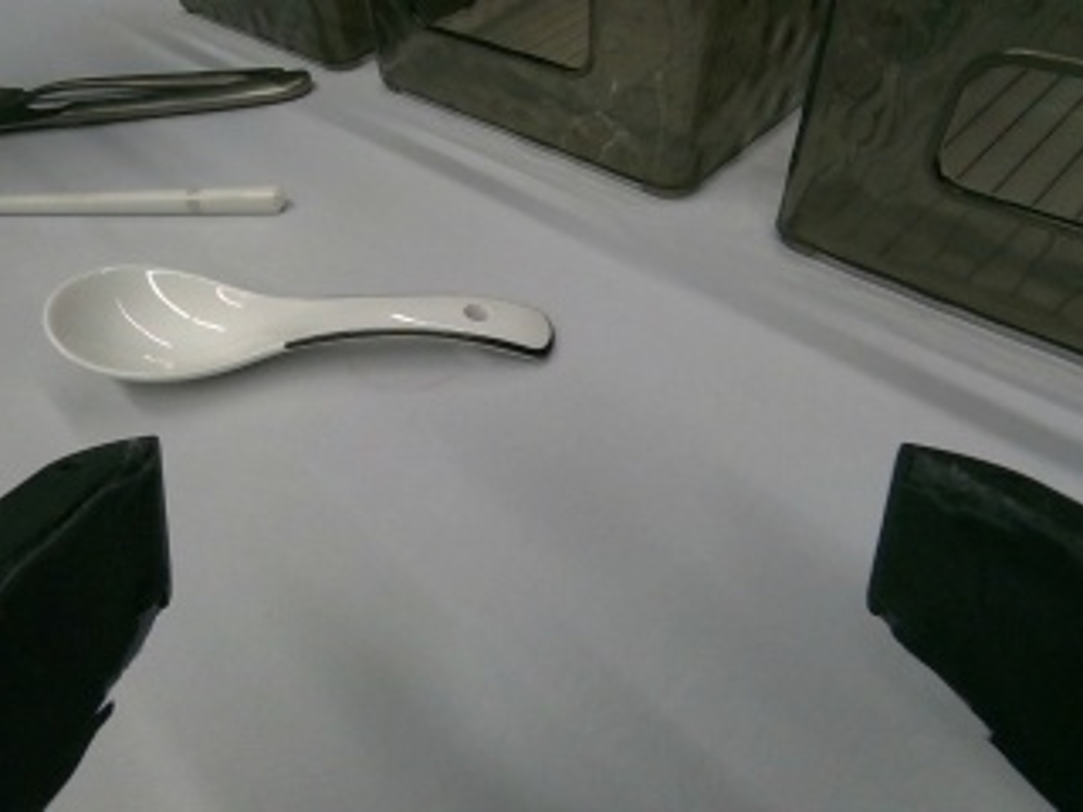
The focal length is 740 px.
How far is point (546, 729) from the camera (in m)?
0.130
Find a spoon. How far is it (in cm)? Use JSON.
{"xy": [147, 323], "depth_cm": 20.6}
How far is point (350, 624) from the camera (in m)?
0.149
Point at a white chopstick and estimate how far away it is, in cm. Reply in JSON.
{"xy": [245, 197], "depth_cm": 25.5}
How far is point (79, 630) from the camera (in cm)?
6.8
